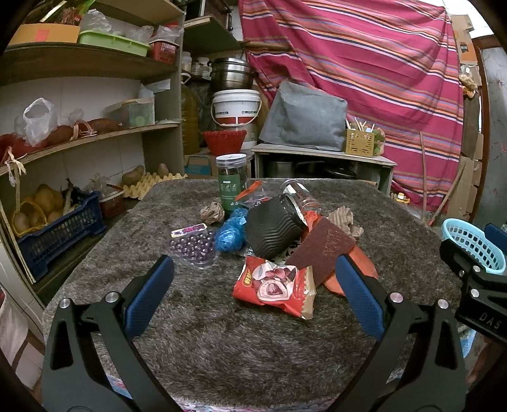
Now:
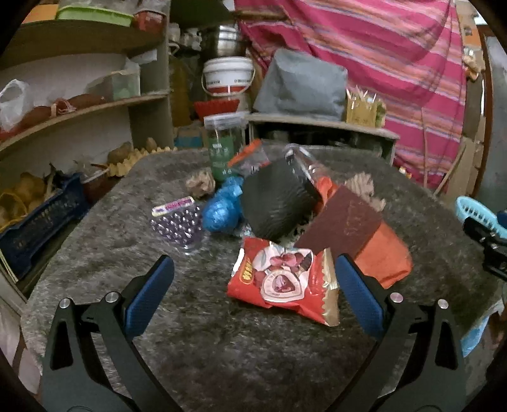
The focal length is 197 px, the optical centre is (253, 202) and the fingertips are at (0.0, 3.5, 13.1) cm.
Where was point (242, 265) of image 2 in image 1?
[244, 274]
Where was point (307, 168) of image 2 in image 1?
[300, 202]
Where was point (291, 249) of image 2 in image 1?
[281, 265]
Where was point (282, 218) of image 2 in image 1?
[276, 242]
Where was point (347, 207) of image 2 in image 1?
[326, 235]
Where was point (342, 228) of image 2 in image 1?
[321, 250]
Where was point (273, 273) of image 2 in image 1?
[267, 282]
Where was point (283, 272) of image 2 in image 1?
[274, 281]
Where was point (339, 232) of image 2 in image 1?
[319, 254]
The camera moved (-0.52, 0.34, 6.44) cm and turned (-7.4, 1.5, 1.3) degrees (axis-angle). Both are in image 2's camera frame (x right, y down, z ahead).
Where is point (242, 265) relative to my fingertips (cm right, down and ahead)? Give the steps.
In image 1: (244, 274)
Lens distortion: too large to triangulate
Depth ≈ 13.5 cm
Right of the camera ≈ -0.8 cm
Down from the camera ≈ 4.6 cm
From the fingertips = (right, down, depth) - fingertips = (-0.8, 4.6, 13.5) - (0.0, 3.5, 13.1) = (-0.8, 1.1, 0.4) cm
Between the fingers? maybe
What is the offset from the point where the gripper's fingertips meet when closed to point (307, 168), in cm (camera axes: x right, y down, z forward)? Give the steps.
In image 1: (300, 202)
Lens distortion: too large to triangulate
Depth ≈ 31.2 cm
Right of the camera ≈ 8.9 cm
Down from the camera ≈ -5.6 cm
From the fingertips = (right, down, depth) - fingertips = (8.9, -5.6, 31.2) - (0.0, 3.5, 13.1) = (8.9, -9.1, 18.1) cm
Between the fingers? no
